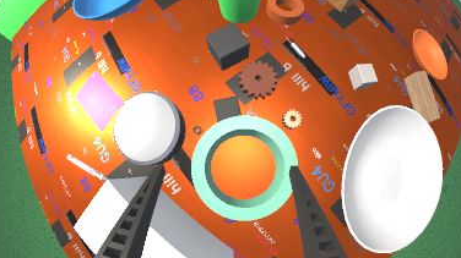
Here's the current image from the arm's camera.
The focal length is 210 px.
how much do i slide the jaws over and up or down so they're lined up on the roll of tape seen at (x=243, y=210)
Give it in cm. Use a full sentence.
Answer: The alignment correction needed for the roll of tape seen at (x=243, y=210) in the gripper's frame is 1.2 cm right and 6.8 cm down.
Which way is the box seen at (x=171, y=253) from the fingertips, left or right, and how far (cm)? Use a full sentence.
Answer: The side-to-side move that centers the gripper on the box seen at (x=171, y=253) is 4.5 cm left.
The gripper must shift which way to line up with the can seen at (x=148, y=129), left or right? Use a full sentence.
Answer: To grasp the can seen at (x=148, y=129), the jaws have to slide left.
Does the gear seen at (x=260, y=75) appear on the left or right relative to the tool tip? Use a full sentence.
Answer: To grasp the gear seen at (x=260, y=75), the jaws have to slide right.
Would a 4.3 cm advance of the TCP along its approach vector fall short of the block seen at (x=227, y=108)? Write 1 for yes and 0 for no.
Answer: 1
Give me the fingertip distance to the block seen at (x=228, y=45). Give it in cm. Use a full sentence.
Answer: From the end effector fingertips to the block seen at (x=228, y=45) it is 15.4 cm.
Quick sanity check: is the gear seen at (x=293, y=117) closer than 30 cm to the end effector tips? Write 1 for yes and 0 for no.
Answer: 1
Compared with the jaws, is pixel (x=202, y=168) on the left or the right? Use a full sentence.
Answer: With the gripper as reference, pixel (x=202, y=168) sits to the left.
